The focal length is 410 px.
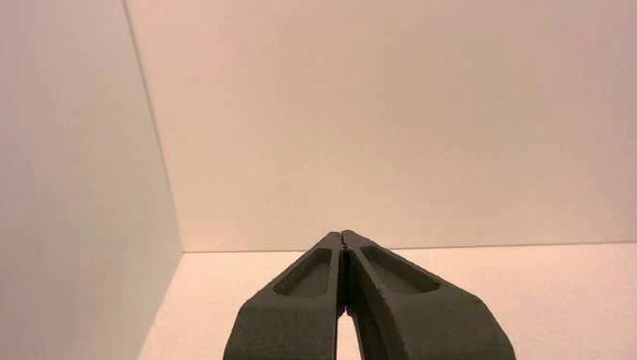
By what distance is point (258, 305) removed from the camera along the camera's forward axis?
83 mm

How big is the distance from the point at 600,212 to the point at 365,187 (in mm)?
401

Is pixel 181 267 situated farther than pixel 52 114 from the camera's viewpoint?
Yes

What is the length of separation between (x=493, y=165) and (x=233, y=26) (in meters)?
0.437

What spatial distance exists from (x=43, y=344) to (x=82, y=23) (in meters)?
0.331

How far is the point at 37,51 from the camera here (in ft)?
1.237

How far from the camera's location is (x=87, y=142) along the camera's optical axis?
17.82 inches

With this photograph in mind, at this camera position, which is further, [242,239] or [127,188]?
[242,239]

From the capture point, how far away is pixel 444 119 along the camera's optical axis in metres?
0.601

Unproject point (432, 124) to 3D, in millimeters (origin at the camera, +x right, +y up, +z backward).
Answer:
(166, 81, -605)

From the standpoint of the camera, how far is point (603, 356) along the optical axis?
53.7 cm

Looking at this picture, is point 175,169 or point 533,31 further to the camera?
point 175,169

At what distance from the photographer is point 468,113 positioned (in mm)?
597

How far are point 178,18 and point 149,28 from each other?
4.1 centimetres

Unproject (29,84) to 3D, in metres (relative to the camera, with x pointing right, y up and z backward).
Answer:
(-0.263, 0.088, -0.369)

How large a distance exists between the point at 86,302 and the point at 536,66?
0.637 meters

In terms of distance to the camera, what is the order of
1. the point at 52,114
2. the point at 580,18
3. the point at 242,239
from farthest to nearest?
the point at 242,239 > the point at 580,18 > the point at 52,114

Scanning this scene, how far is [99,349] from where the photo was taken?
18.53 inches

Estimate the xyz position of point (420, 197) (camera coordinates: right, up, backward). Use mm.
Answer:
(165, -28, -671)

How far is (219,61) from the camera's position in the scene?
1.819ft

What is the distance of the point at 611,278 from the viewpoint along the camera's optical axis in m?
0.644

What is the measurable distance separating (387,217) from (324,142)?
0.570 feet

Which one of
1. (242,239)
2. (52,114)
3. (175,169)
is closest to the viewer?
(52,114)
